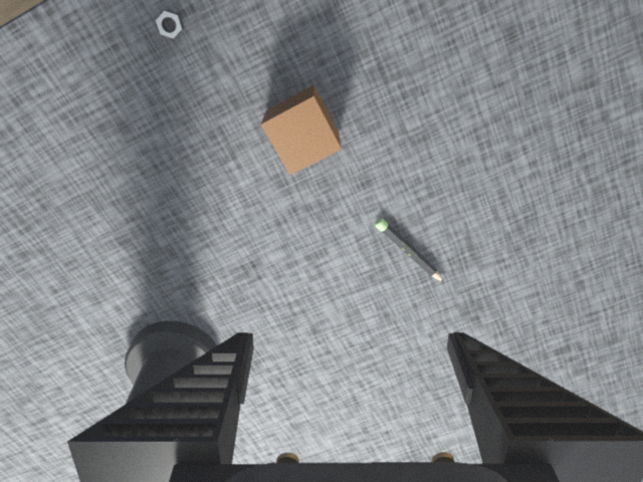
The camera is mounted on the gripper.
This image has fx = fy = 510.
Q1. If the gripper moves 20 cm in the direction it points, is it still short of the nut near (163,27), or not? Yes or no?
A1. yes

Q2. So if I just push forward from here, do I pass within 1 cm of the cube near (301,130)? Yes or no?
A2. no

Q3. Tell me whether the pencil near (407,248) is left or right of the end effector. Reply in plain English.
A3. The pencil near (407,248) is positioned to the gripper's right.

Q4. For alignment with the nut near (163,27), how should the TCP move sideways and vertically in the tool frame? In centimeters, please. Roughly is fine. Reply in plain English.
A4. The horizontal and vertical correction to target the nut near (163,27) is 12 cm to the left and 7 cm up.

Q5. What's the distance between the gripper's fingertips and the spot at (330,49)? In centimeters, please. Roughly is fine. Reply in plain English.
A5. The spot at (330,49) sits 27 cm from the gripper's fingertips.

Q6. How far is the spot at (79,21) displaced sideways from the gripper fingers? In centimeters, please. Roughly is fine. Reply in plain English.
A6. The left-right offset of the spot at (79,21) with respect to the end effector is 18 cm to the left.

